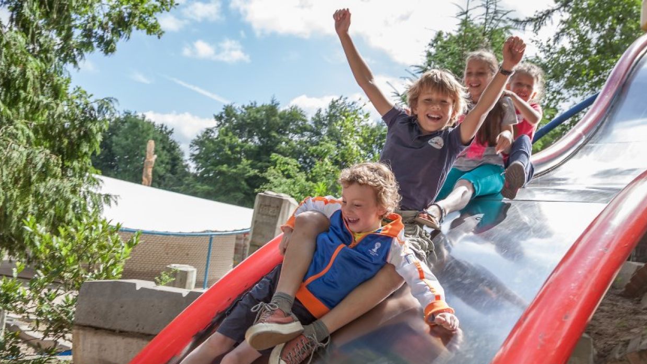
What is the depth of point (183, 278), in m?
5.87
